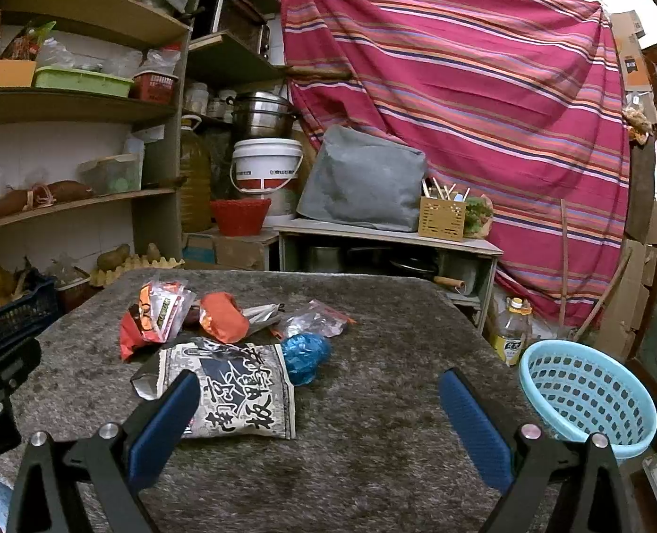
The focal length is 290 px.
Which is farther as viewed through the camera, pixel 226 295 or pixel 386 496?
pixel 226 295

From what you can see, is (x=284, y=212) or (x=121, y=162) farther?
(x=284, y=212)

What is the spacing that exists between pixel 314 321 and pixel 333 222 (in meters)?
0.77

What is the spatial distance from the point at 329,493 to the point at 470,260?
0.92 m

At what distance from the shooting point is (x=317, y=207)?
1.16 meters

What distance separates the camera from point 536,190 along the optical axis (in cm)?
108.2

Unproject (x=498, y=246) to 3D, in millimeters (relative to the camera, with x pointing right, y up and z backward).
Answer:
(794, 104, -1194)

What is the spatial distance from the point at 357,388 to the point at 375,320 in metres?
0.17

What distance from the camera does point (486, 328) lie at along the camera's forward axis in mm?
1156

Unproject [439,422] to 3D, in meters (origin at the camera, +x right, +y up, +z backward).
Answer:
(0.106, -0.145, -0.232)

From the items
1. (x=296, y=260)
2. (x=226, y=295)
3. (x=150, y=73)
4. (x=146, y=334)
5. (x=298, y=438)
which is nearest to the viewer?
(x=298, y=438)

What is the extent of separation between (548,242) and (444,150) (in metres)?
0.68

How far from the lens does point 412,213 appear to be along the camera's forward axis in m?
0.96

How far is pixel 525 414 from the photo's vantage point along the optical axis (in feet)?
0.72

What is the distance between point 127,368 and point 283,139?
105.0cm

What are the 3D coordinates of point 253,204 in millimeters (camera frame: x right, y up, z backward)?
(-256, 216, -972)

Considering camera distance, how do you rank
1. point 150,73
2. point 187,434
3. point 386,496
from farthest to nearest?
point 150,73 > point 187,434 > point 386,496

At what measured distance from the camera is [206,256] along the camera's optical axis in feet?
3.12

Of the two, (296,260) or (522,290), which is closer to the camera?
(296,260)

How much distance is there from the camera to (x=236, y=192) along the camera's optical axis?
46.71 inches

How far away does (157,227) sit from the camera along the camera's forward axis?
0.95 metres

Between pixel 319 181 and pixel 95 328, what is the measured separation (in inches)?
37.37

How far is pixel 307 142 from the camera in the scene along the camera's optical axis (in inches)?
51.35
